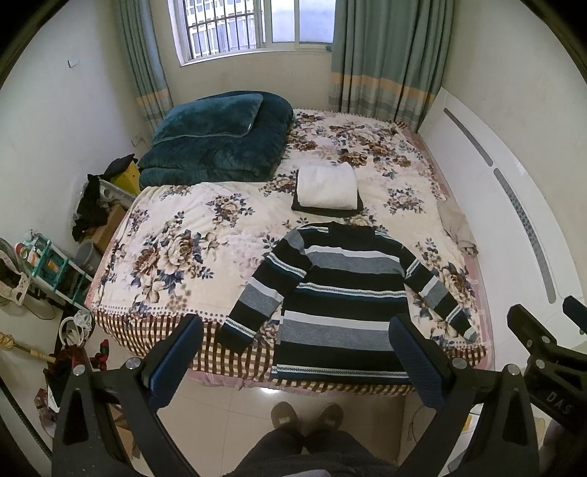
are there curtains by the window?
Yes, curtains hang on both sides of the window.
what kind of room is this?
It looks like a small bedroom with clutter along the left wall.
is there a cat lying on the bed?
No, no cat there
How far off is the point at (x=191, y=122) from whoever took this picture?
1046 millimeters
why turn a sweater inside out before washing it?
To cut down on pilling and fading
